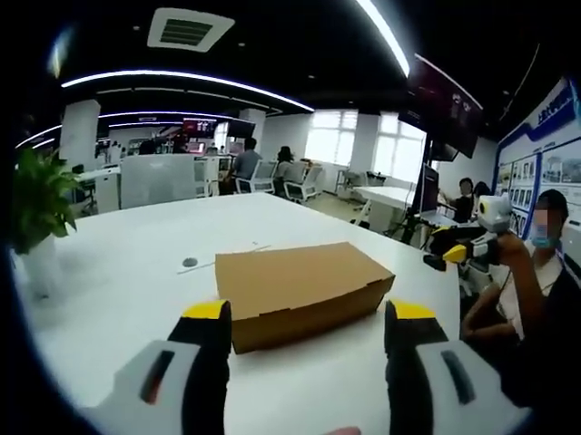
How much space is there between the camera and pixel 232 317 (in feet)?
0.64

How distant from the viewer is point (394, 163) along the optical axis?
449.5cm

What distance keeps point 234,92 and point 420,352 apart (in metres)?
5.91

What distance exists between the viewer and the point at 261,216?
0.81 meters

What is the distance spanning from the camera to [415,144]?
405.1 cm

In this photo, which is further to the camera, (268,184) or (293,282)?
(268,184)

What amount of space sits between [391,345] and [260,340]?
0.718 feet

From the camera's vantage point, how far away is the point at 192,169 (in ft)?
3.16

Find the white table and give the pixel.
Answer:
(118, 289)

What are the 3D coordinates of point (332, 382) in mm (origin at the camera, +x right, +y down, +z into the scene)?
(41, 232, 195)

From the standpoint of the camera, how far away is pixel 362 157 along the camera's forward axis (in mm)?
4965

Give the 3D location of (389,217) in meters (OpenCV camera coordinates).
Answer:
(1.412, -0.043, 2.919)

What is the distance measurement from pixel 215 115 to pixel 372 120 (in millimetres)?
4948

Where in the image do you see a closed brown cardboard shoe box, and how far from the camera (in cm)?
[299, 287], 27.0 cm

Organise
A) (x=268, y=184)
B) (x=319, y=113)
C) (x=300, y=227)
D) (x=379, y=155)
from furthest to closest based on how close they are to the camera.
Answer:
(x=319, y=113)
(x=379, y=155)
(x=268, y=184)
(x=300, y=227)

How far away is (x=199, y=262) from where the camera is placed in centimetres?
41.9

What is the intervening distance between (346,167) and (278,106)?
304.4 centimetres

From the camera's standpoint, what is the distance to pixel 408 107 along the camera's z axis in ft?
2.05

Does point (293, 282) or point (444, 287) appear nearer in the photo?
point (293, 282)

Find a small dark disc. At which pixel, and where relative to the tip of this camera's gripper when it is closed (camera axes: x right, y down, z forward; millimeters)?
(189, 262), offset (-283, 56, 283)
